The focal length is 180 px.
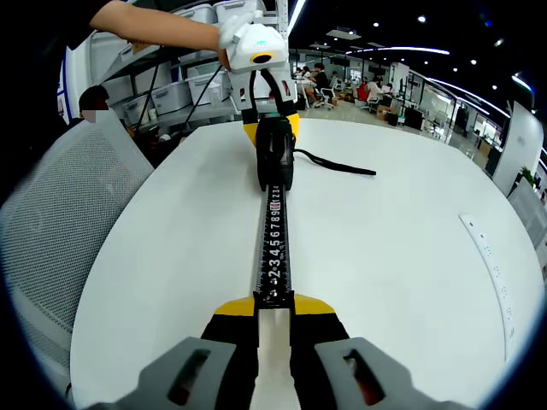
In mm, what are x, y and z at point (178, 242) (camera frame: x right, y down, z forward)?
(-110, 34, 179)

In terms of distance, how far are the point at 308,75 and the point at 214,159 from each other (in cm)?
436.1

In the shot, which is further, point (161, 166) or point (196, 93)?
point (196, 93)

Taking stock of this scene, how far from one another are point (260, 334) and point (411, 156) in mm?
474

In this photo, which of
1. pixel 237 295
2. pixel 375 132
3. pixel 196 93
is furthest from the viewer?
pixel 196 93

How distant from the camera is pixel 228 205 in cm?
22.2

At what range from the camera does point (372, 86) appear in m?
3.440

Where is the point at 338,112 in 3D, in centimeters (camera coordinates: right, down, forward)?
(141.2, -229.1, 355.4)

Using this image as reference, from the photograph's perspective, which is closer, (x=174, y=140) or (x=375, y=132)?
(x=375, y=132)

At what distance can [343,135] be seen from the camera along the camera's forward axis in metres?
0.406

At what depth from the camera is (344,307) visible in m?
0.127

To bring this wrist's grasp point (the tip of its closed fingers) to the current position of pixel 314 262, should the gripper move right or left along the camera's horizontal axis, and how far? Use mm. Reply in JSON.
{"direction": "right", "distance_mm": 31}

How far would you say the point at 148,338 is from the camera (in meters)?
0.098

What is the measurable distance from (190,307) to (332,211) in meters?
0.183

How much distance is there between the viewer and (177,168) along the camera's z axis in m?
0.304

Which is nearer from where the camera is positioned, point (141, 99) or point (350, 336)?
point (350, 336)

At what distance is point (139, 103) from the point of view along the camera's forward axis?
0.907 metres

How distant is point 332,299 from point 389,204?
6.34 inches

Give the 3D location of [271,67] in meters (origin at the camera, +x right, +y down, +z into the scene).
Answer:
(-0.008, -0.202, 0.193)

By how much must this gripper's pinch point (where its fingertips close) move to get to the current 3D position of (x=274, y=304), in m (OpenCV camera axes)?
(-0.005, -0.002, -0.021)

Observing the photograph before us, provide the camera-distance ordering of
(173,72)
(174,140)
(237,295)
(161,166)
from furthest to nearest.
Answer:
1. (173,72)
2. (174,140)
3. (161,166)
4. (237,295)

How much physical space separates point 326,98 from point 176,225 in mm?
4505

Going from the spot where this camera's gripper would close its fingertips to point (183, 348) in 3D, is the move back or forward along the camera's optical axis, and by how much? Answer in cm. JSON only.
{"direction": "back", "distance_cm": 8.0}

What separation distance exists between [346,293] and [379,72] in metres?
6.348

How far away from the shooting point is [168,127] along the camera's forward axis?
0.992 meters

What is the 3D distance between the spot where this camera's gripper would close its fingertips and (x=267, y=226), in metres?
0.064

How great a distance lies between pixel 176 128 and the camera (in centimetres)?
105.4
